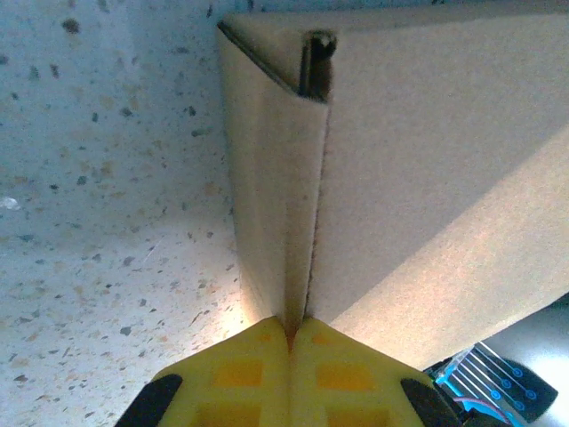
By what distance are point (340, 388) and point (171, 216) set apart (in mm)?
60

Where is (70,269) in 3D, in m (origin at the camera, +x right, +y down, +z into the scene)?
(-0.053, 0.014, 0.085)

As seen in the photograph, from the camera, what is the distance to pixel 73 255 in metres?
0.083

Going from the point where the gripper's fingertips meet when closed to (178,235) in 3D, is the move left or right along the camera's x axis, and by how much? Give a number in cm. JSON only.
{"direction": "left", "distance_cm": 3.2}

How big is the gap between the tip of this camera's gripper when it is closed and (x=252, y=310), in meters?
0.028

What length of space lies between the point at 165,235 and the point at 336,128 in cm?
6.3

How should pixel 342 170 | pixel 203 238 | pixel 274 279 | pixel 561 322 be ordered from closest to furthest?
pixel 342 170
pixel 274 279
pixel 203 238
pixel 561 322

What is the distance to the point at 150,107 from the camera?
7.5 cm

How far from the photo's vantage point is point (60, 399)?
10.8cm

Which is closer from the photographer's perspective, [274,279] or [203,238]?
[274,279]

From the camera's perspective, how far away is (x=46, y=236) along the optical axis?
77 mm

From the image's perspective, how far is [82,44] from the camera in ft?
0.202

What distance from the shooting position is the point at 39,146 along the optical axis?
0.218 feet

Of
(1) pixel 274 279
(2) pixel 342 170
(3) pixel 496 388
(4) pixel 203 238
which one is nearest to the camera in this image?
(2) pixel 342 170

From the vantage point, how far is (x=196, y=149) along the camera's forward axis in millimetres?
87

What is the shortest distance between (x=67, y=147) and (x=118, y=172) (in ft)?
0.038

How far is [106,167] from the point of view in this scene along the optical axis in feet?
0.250

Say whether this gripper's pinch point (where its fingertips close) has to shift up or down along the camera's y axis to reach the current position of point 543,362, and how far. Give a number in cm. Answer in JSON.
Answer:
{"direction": "down", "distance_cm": 25.9}

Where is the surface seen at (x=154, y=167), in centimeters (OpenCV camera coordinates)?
(-3.1, -1.1, 8.3)

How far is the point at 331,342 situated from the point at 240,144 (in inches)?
1.91

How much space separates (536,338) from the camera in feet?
2.227

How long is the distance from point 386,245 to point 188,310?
7.5cm

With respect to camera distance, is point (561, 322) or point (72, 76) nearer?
point (72, 76)

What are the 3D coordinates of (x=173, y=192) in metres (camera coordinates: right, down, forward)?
(-0.029, -0.005, 0.090)

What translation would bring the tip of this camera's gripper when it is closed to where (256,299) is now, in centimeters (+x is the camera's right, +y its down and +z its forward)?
(-1.0, -0.7, 1.5)

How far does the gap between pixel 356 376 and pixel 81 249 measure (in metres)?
0.070

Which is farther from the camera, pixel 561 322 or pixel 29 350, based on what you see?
pixel 561 322
